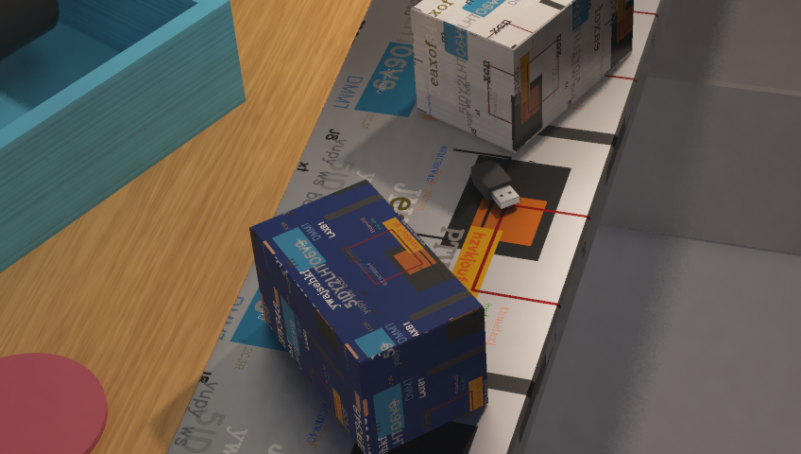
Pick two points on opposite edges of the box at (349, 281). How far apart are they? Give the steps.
True size ≈ 13.4 cm
Opposite edges: (294, 208), (453, 419)
Apparent size = sqrt((453 - 294)^2 + (419 - 208)^2) = 264 px
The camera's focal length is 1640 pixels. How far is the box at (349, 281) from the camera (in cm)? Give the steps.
Depth = focal length * true size / apparent size = 1640 * 13.4 / 264 = 83.2 cm
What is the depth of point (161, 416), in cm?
82.6
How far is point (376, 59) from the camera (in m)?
1.050
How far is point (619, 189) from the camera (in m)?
2.085
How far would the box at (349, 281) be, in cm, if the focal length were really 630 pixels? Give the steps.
Depth = focal length * true size / apparent size = 630 * 13.4 / 264 = 32.0 cm
